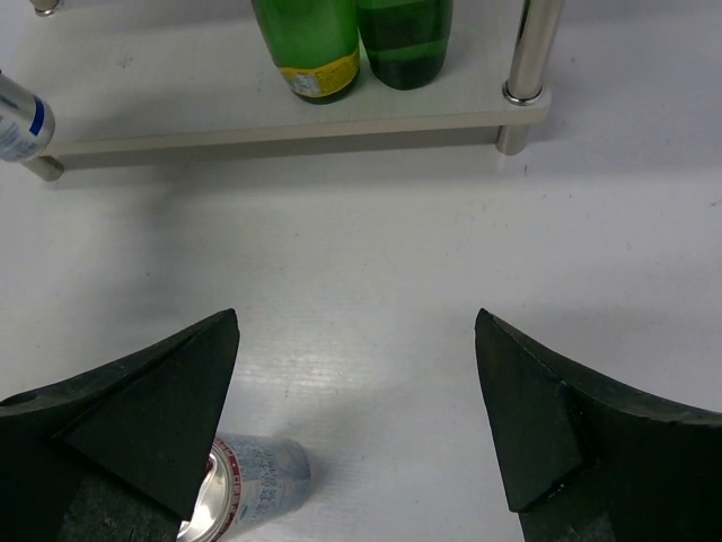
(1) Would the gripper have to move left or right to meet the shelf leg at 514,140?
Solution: Right.
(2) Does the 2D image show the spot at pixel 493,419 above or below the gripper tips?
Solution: Below.
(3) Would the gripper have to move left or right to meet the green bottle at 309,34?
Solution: Left.
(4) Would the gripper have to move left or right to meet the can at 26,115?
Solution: Left.
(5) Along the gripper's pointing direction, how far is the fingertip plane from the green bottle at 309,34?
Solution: 22.8cm.
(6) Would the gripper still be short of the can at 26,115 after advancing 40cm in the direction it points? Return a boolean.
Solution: False
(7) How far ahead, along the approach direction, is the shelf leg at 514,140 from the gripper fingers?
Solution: 23.8cm.
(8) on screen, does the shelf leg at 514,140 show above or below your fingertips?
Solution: Above.
